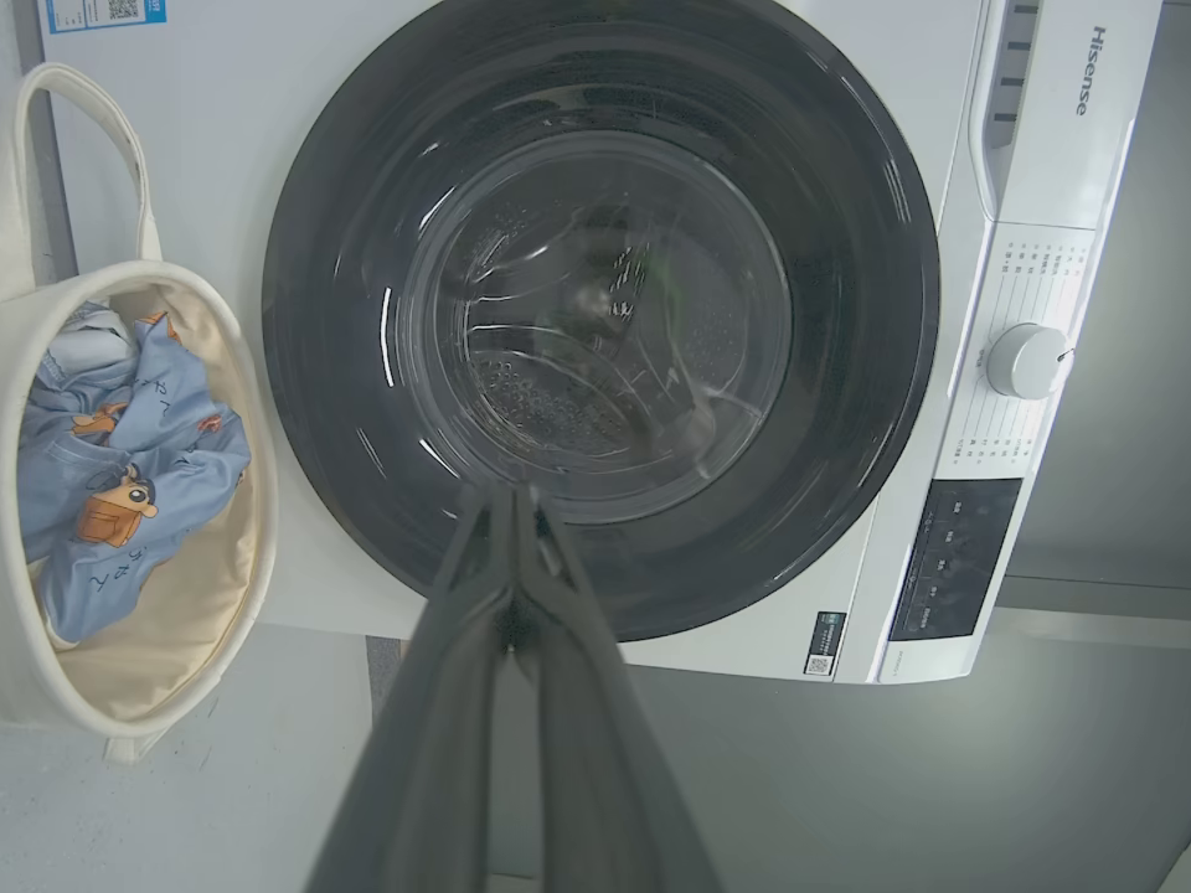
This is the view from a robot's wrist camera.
| the round white dial width estimate | 58 mm |
| depth of the round white dial | 438 mm |
| foreground pick, the washing machine vs the handle at [0, 202] | the handle |
